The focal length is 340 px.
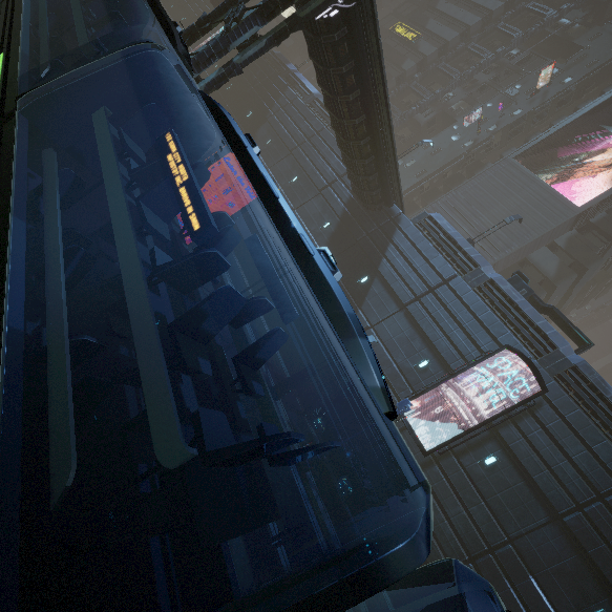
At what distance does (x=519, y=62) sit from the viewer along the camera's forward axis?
136 feet

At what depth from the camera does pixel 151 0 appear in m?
8.84

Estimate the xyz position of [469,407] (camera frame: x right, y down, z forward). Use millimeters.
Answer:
(8408, 5242, 17186)

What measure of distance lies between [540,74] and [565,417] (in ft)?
127

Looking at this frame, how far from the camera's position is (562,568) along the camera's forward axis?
44.9 ft

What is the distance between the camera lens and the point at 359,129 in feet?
59.4

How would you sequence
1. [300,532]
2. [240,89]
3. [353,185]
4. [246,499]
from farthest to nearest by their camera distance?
[240,89] > [353,185] > [300,532] > [246,499]

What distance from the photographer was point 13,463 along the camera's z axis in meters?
2.69

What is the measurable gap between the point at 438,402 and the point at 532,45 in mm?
50963

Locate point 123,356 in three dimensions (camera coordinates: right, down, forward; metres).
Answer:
(-2.87, 0.80, 5.24)

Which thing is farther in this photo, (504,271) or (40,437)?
(504,271)

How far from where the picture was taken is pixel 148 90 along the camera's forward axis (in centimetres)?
630

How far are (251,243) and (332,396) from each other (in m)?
14.6

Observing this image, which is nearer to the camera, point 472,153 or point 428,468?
point 428,468

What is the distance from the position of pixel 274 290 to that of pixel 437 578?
16848 millimetres

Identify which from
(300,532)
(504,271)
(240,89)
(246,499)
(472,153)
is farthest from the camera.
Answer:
(472,153)

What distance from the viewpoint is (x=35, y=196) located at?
551cm

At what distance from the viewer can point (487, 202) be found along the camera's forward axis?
3355 centimetres

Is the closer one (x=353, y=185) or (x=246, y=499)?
(x=246, y=499)

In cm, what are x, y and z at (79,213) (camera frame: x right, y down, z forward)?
(-479, -194, 710)

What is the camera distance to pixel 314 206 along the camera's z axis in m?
26.5

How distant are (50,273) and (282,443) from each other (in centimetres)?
334

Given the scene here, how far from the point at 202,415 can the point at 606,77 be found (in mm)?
56923
